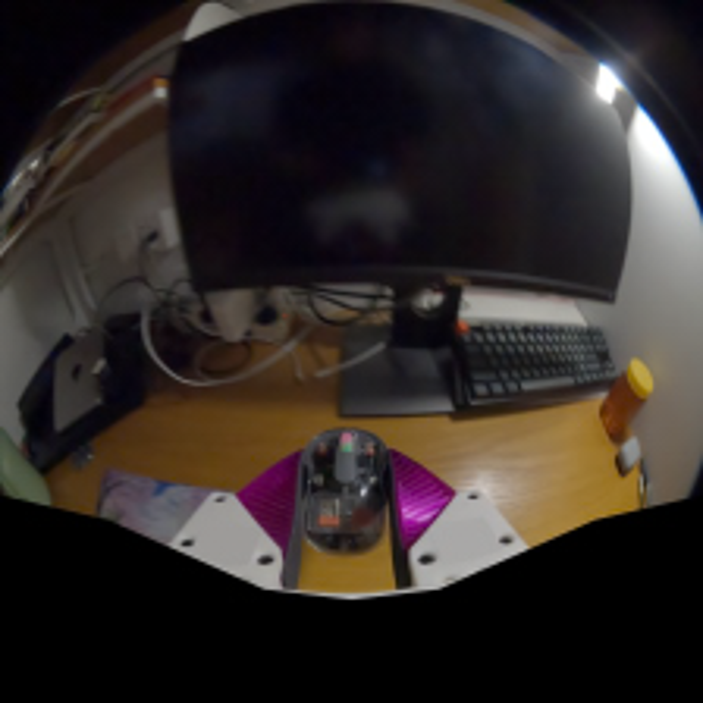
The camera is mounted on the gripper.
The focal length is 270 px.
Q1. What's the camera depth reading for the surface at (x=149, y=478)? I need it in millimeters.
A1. 265 mm

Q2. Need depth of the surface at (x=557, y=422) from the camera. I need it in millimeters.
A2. 325 mm

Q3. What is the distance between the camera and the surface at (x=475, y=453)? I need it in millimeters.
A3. 307 mm

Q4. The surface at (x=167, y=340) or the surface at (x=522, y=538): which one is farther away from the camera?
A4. The surface at (x=167, y=340)

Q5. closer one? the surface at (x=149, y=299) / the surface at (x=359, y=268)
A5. The surface at (x=359, y=268)

